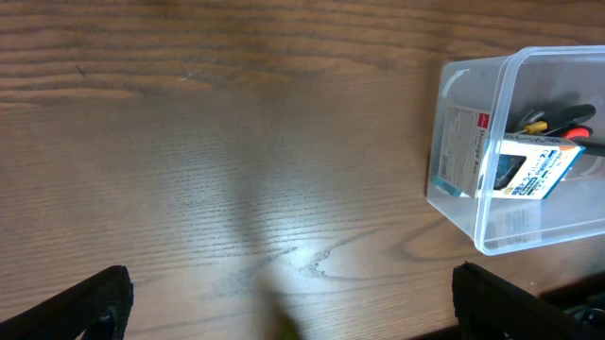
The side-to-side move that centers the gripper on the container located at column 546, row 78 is two hundred eighty-six millimetres right.
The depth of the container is three hundred fifty-nine millimetres.
